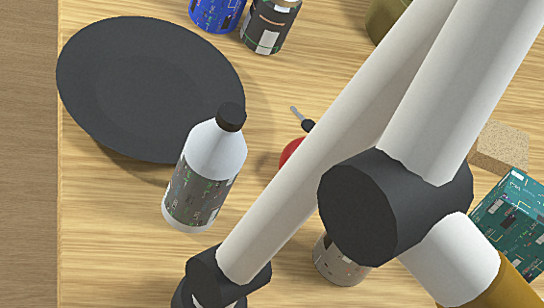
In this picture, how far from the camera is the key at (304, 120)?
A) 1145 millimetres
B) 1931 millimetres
A
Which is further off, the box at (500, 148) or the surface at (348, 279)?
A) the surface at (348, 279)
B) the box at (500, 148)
B
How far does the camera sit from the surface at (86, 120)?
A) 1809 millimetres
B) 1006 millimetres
B
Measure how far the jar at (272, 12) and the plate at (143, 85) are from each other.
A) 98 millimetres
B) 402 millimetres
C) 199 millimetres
C
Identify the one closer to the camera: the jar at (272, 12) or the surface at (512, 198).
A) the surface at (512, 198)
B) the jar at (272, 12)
A
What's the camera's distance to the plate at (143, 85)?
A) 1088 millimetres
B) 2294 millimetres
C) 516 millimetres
A
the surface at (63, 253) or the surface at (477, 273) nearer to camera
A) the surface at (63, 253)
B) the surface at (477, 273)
B
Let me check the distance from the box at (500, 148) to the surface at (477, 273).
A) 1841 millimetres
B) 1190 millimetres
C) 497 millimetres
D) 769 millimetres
D
